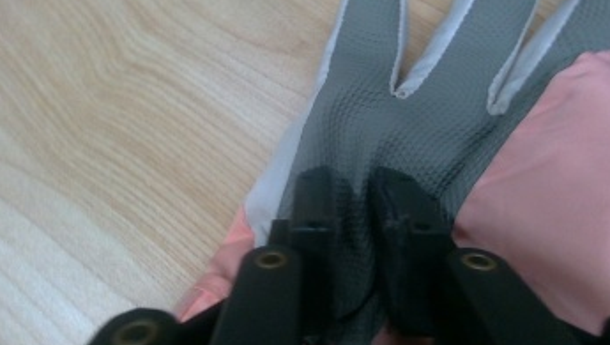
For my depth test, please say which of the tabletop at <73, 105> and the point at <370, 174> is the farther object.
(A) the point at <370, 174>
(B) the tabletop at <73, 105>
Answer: B
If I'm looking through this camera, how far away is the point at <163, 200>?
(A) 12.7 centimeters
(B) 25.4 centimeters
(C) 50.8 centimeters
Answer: A
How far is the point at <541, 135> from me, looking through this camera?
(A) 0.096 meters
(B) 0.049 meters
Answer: A
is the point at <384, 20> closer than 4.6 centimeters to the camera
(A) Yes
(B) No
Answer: B
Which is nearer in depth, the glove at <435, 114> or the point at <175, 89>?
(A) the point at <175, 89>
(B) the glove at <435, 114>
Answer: B
